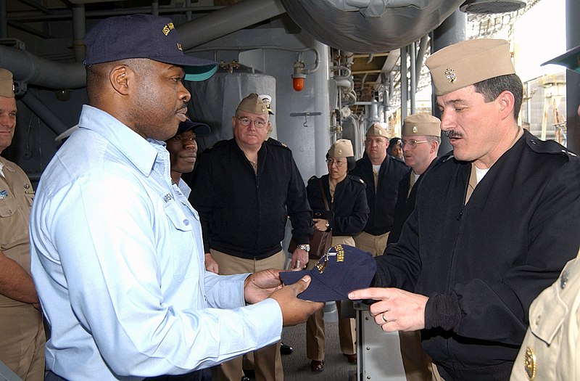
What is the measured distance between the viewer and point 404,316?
1.69 metres

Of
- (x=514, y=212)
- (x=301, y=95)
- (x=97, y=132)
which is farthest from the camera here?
(x=301, y=95)

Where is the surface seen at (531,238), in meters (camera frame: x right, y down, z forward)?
(0.78, 0.16, 1.74)

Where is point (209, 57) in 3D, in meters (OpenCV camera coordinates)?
(-1.01, -1.66, 6.69)

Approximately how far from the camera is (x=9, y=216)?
2559 millimetres

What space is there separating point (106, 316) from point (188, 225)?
0.37 meters

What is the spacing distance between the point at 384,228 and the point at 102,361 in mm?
3797

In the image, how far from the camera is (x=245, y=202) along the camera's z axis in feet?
12.8

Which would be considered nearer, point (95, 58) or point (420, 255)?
point (95, 58)

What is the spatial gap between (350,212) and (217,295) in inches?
118

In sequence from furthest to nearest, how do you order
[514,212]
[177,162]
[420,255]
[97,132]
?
1. [177,162]
2. [420,255]
3. [514,212]
4. [97,132]

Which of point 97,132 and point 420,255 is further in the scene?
point 420,255

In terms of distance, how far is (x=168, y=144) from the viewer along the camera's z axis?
3.79 m

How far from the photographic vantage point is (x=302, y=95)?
6.39 meters

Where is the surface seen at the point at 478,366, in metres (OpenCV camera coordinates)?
(0.65, 0.61, 1.84)

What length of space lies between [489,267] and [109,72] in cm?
136

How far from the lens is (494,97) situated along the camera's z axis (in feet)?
6.26

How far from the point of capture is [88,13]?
711 centimetres

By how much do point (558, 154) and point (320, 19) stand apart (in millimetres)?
1420

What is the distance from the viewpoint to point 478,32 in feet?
48.6

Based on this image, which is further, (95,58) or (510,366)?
(510,366)

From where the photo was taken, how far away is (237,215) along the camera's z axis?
391cm

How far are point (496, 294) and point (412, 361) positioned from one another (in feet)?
6.69
